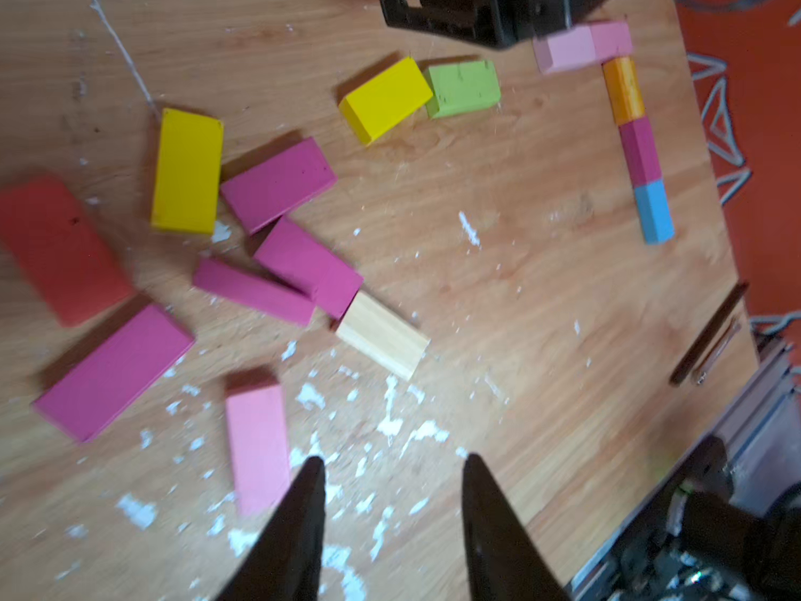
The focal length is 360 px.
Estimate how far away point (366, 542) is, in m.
0.228
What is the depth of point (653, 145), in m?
0.354
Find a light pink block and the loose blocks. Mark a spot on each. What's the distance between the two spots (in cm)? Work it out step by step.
Light pink block: pixel (258, 449), depth ≈ 19.2 cm
Loose blocks: pixel (274, 183), depth ≈ 20.1 cm
Gap across the image ≈ 13.6 cm
Depth gap = 20.1 - 19.2 = 0.9 cm
Distance = sqrt(gap across the image^2 + depth gap^2) = sqrt(13.6^2 + 0.9^2) = 13.6 cm
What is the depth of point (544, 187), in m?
0.308
